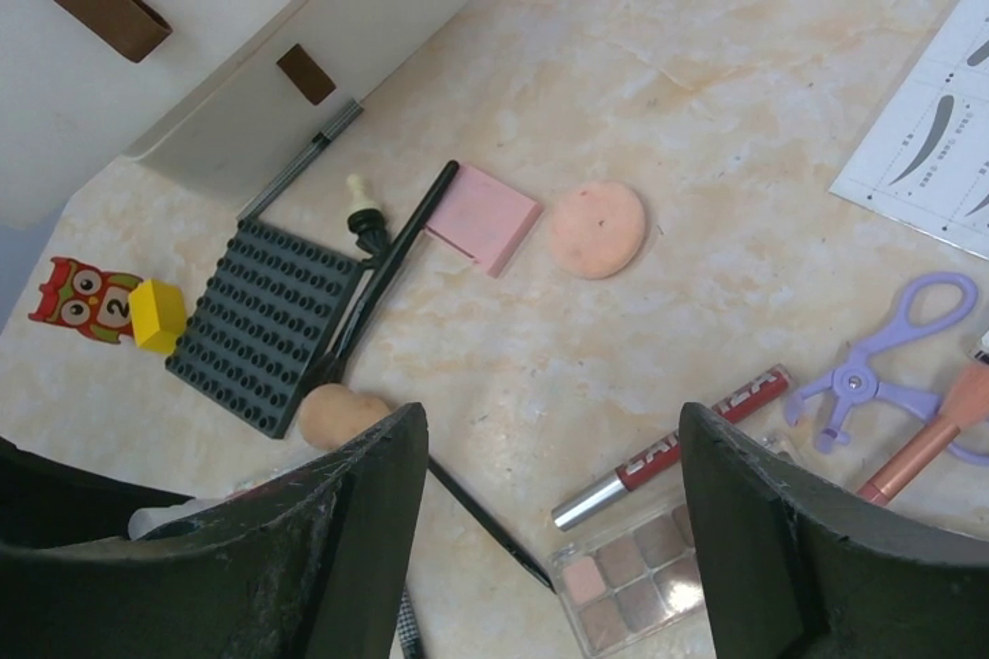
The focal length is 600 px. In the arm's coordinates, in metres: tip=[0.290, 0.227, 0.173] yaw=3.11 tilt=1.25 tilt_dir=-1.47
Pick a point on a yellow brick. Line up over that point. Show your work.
Yellow brick: at (154, 301)
Spot straight below the gripper: (680, 482)
Gap right in the image ≈ -0.373 m
Gap up in the image ≈ 0.142 m
Image right, in the arm's axes = (cos(yaw), sin(yaw)) = (cos(3.11), sin(3.11)) = (-1.000, 0.032)
Image up, in the arm's axes = (-sin(yaw), cos(yaw)) = (-0.032, -1.000)
Move = gap right · image right + gap up · image up = -0.373 · (-1.000, 0.032) + 0.142 · (-0.032, -1.000) = (0.368, -0.154) m
Target = tip + move = (0.290, 0.227) + (0.368, -0.154) = (0.658, 0.073) m
Distance to move = √(0.368² + (-0.154)²) = 0.399 m
Lined up before moving (within 0.02 m)? 0.399 ≥ 0.02, so no
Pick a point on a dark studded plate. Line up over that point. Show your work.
Dark studded plate: at (271, 305)
Spot straight below the gripper: (680, 482)
Gap right in the image ≈ -0.271 m
Gap up in the image ≈ 0.128 m
Image right, in the arm's axes = (cos(yaw), sin(yaw)) = (cos(3.11), sin(3.11)) = (-1.000, 0.032)
Image up, in the arm's axes = (-sin(yaw), cos(yaw)) = (-0.032, -1.000)
Move = gap right · image right + gap up · image up = -0.271 · (-1.000, 0.032) + 0.128 · (-0.032, -1.000) = (0.267, -0.137) m
Target = tip + move = (0.290, 0.227) + (0.267, -0.137) = (0.557, 0.090) m
Distance to move = √(0.267² + (-0.137)²) = 0.300 m
Lined up before moving (within 0.02 m)? 0.300 ≥ 0.02, so no
